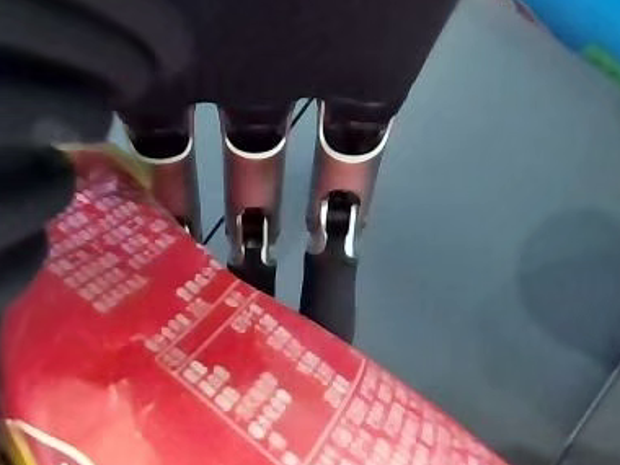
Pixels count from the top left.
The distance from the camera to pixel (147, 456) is 7 cm.
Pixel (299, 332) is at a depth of 9 cm.
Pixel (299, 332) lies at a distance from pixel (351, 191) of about 5 cm.
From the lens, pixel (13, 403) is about 7 cm away.
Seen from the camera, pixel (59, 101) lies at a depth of 5 cm.
